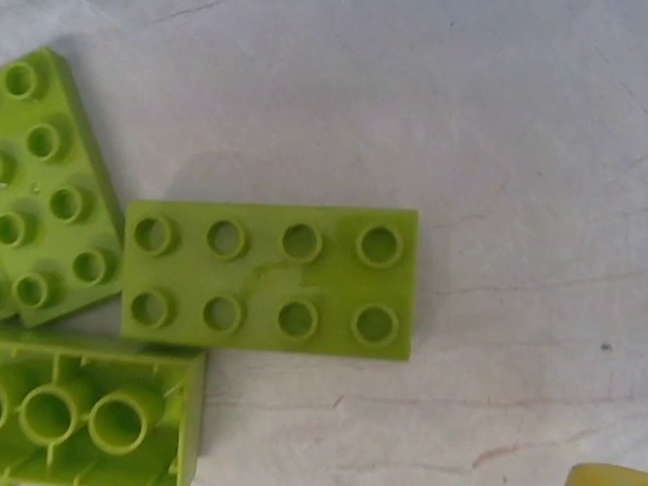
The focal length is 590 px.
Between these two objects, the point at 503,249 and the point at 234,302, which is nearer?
the point at 234,302

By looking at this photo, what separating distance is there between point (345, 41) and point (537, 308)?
77 mm

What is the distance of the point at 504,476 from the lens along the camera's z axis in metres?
0.140

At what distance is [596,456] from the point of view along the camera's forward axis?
5.49 inches

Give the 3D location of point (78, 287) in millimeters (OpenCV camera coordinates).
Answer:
(-60, 11, 137)

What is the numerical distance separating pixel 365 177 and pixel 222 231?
1.50 inches

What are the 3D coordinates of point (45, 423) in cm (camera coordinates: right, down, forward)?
(-6.3, 4.1, 12.5)

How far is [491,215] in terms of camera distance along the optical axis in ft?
0.466

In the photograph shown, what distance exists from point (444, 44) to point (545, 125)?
1.17 inches

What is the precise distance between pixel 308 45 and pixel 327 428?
9.3 cm

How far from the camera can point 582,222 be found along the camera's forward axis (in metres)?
0.141

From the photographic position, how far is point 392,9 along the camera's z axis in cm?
14.4

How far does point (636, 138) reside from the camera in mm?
141

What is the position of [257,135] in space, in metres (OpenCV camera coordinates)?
(-0.017, -0.026, 0.145)

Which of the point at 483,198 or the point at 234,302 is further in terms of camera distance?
the point at 483,198

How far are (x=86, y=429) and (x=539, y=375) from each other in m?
0.106

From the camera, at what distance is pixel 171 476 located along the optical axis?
0.127 m

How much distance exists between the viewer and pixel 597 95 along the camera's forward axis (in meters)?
0.142

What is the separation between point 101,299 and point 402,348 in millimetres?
72

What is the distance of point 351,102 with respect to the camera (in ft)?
0.474
